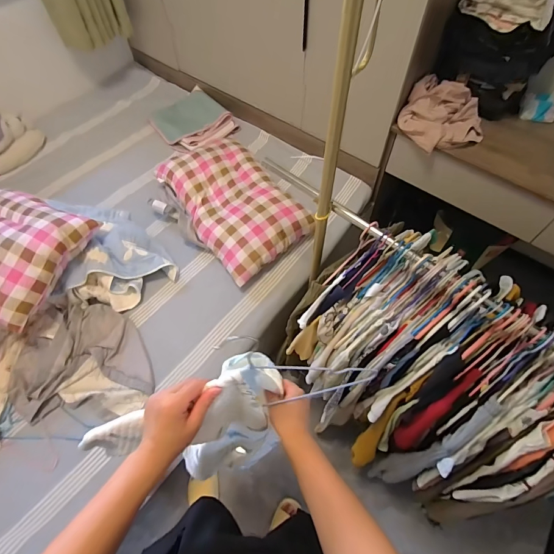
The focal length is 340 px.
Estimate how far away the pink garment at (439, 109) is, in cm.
112.6
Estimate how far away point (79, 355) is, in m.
0.953
